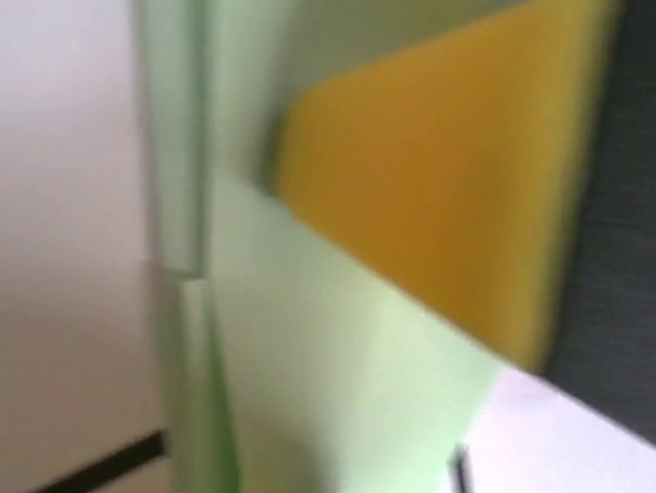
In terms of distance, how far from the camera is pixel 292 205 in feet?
0.263

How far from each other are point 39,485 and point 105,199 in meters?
0.035

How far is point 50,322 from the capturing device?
7.6 centimetres

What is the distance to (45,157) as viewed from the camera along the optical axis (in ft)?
0.244

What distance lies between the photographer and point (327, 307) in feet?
0.332

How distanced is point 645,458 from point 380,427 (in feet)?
0.355

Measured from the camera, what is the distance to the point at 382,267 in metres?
0.069

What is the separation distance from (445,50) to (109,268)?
46mm

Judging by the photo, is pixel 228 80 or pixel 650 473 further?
pixel 650 473

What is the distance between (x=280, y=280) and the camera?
95 mm

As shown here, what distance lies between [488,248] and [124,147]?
0.149ft

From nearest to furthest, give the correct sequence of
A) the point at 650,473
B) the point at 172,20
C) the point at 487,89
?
1. the point at 487,89
2. the point at 172,20
3. the point at 650,473

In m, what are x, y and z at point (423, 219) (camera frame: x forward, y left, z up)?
(0.065, -0.010, 0.003)

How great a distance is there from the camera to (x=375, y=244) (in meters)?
0.070

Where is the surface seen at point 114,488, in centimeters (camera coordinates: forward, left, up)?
(8.2, 2.7, -3.1)

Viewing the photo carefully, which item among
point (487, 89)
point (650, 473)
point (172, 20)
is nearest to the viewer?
point (487, 89)

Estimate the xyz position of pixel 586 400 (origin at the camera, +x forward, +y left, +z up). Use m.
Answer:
(0.058, -0.023, -0.014)

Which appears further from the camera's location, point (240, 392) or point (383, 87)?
point (240, 392)

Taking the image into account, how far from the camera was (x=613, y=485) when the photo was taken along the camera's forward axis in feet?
0.550

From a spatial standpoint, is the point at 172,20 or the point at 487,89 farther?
the point at 172,20

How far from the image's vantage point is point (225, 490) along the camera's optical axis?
92 millimetres

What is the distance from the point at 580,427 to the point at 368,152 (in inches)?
4.44
